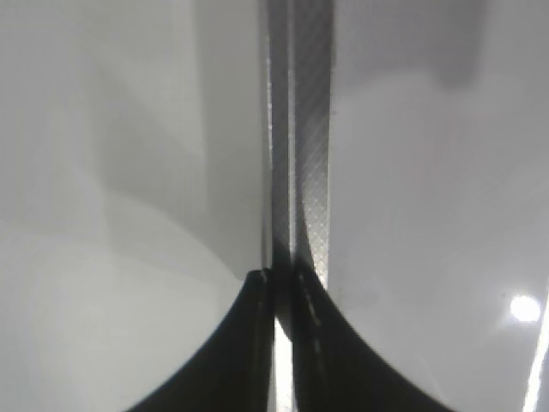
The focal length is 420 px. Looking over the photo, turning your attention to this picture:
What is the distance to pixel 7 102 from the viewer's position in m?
0.124

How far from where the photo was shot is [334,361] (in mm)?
75

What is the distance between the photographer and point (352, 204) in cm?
14.7

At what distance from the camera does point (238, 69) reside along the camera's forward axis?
0.127 meters

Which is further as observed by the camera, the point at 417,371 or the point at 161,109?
the point at 417,371

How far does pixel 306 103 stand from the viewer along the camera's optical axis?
5.24 inches

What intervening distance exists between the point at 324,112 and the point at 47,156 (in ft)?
0.284

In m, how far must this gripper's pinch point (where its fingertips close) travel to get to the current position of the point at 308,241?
0.036

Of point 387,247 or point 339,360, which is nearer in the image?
point 339,360

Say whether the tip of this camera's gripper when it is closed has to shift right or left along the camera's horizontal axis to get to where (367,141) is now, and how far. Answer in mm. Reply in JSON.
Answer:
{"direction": "right", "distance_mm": 28}

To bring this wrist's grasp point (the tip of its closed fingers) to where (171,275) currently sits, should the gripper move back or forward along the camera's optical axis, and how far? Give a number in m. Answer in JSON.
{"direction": "forward", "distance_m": 0.026}

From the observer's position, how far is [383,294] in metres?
0.163

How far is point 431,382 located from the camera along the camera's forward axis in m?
0.182

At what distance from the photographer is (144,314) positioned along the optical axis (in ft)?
0.493

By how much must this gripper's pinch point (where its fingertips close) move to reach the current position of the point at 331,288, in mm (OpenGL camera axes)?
(19, -1, -38)

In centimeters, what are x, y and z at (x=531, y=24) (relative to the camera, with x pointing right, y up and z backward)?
(8.0, 5.2, -13.2)

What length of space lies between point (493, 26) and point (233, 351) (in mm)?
123

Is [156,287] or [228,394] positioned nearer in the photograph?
[228,394]

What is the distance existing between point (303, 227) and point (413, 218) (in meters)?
0.040

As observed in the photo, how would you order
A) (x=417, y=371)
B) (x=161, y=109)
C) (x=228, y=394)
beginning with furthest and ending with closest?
(x=417, y=371) > (x=161, y=109) > (x=228, y=394)

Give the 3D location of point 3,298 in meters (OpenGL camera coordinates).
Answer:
(-0.092, -0.036, -0.144)

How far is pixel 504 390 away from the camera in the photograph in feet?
0.623

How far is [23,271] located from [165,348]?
0.184 ft

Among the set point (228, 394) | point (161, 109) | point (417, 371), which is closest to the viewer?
point (228, 394)

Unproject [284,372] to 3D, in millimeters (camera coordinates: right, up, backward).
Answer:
(3, -61, -144)

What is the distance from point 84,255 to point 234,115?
0.222 ft

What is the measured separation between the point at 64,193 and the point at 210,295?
0.059 meters
